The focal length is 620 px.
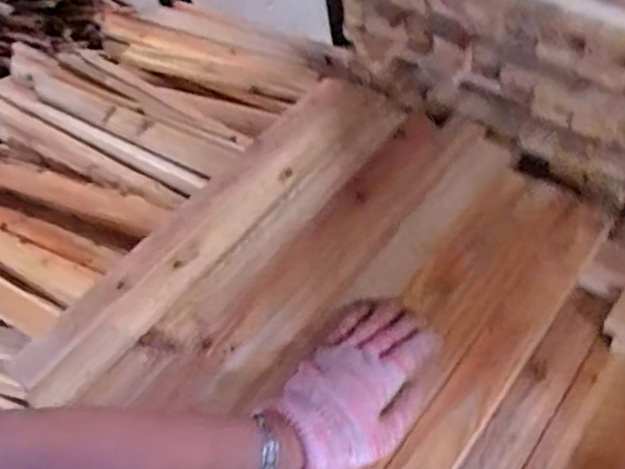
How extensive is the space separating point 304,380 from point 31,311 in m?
0.54

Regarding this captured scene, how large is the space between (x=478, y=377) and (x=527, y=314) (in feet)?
0.28

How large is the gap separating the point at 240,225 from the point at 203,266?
59mm

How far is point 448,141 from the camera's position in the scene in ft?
2.33

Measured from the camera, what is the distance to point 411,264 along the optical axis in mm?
598

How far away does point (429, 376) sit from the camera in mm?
536

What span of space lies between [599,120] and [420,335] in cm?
30.0

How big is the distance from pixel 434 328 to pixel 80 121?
77.2 cm

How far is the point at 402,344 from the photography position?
0.51 m

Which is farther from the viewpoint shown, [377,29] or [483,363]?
[377,29]

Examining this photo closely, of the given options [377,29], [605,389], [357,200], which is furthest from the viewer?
[377,29]

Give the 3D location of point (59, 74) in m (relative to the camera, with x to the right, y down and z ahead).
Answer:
(-0.457, -0.289, 1.134)

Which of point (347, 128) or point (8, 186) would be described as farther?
point (8, 186)

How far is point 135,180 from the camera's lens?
39.79 inches

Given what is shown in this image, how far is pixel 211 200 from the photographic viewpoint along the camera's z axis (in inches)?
26.86

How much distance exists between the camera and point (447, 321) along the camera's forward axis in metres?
0.56

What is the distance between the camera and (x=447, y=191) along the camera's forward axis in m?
0.66

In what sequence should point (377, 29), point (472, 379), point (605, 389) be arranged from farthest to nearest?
point (377, 29), point (605, 389), point (472, 379)

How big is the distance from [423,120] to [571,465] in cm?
40.3

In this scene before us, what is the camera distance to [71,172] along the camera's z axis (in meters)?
1.06

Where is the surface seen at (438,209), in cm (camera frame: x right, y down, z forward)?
(13.3, -2.6, 64.4)

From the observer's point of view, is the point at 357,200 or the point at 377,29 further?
the point at 377,29

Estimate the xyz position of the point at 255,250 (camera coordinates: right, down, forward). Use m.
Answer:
(-0.059, 0.017, 0.645)
